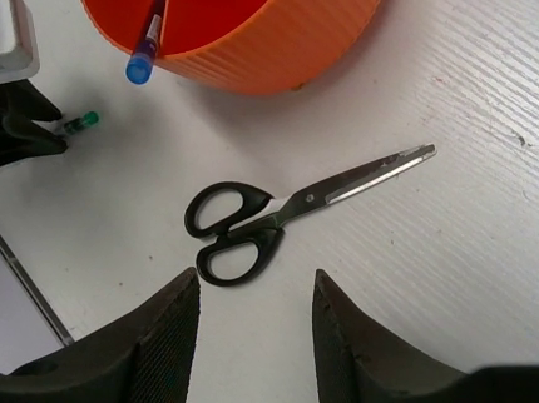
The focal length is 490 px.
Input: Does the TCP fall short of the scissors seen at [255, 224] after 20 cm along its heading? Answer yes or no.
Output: no
